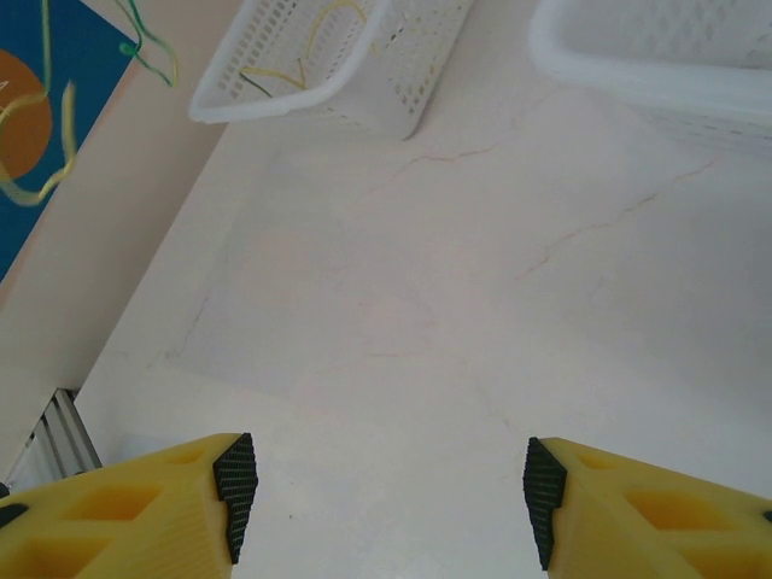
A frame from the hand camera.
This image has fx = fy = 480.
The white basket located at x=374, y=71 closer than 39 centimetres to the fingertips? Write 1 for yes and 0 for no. 1
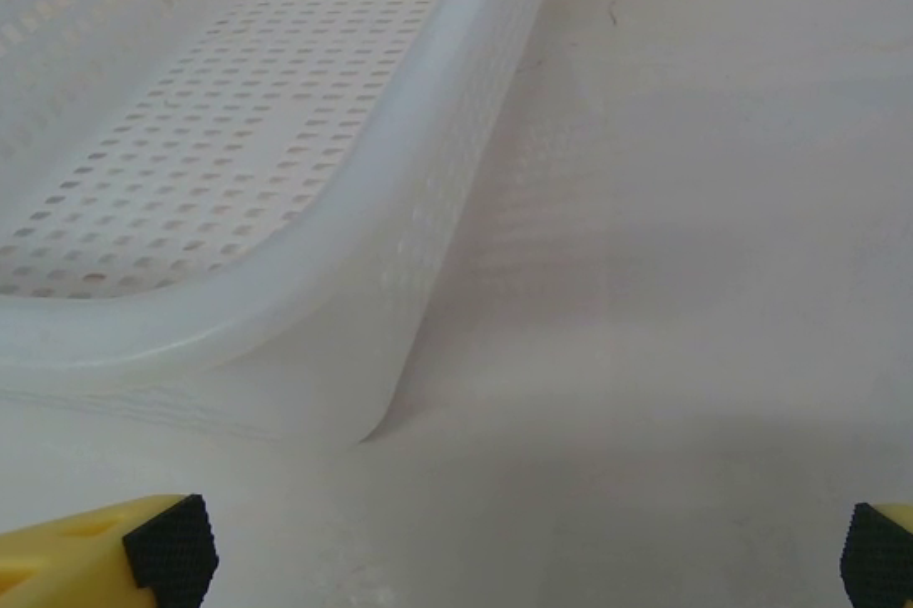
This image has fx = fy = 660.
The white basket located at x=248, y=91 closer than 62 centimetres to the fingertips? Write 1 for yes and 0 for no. 1
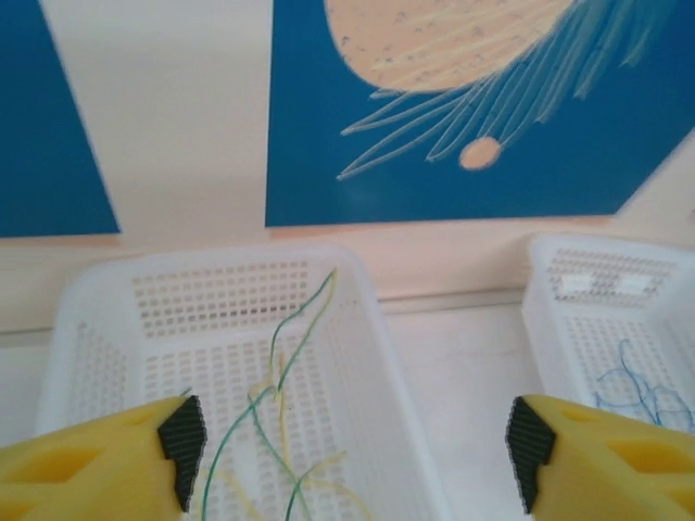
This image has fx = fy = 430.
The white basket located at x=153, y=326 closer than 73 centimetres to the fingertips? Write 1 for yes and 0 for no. 1
